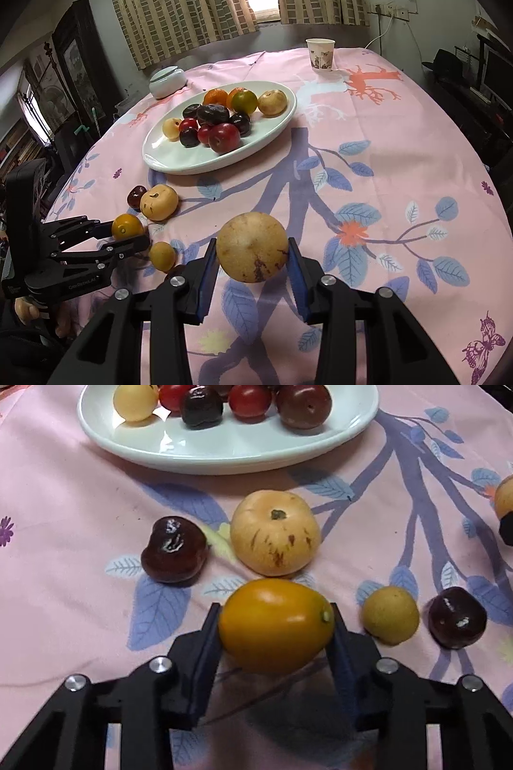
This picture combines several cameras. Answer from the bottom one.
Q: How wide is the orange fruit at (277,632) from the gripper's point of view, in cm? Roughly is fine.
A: Something like 4 cm.
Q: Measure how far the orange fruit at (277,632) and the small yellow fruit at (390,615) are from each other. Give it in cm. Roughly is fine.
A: roughly 5 cm
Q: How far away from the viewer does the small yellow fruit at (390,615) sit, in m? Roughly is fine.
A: I'd estimate 0.12 m.
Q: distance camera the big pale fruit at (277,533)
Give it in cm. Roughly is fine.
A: Estimated at 13 cm.
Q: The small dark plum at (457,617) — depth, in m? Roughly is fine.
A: Roughly 0.12 m.
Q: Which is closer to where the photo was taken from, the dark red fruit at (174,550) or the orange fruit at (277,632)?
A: It looks like the orange fruit is nearer.
